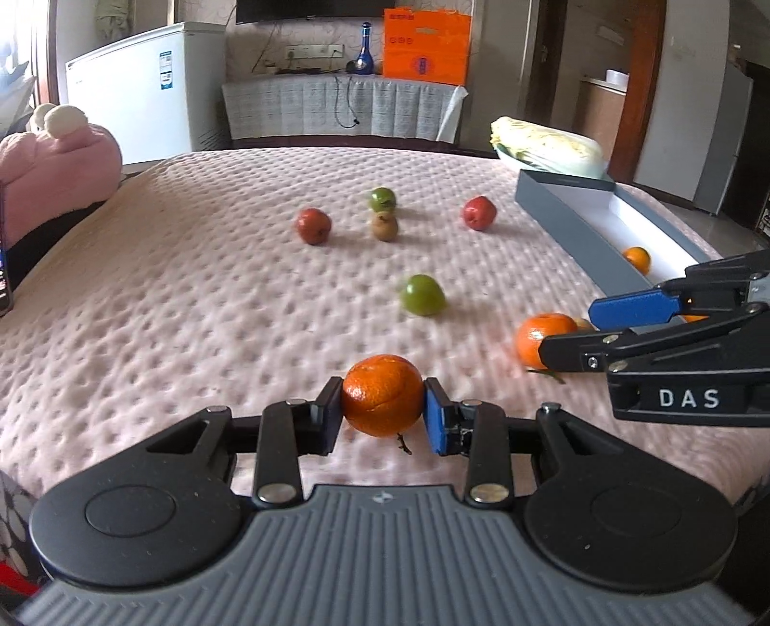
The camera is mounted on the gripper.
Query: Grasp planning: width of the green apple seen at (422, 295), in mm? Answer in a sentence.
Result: To grasp the green apple seen at (422, 295), the gripper must open about 31 millimeters.
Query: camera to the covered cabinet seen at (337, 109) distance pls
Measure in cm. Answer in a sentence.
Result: The covered cabinet seen at (337, 109) appears at a camera distance of 160.4 centimeters.
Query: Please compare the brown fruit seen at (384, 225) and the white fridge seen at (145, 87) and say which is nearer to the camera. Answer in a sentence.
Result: Between the brown fruit seen at (384, 225) and the white fridge seen at (145, 87), the one that comes first in depth is the brown fruit.
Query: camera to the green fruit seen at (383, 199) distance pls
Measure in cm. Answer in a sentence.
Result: The depth of the green fruit seen at (383, 199) is 34.8 centimeters.
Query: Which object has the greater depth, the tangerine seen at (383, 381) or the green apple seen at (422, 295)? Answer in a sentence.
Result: Of the tangerine seen at (383, 381) and the green apple seen at (422, 295), the one sitting further away is the green apple.
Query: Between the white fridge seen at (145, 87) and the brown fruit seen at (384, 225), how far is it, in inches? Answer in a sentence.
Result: The white fridge seen at (145, 87) lies at a distance from the brown fruit seen at (384, 225) of about 70.5 inches.
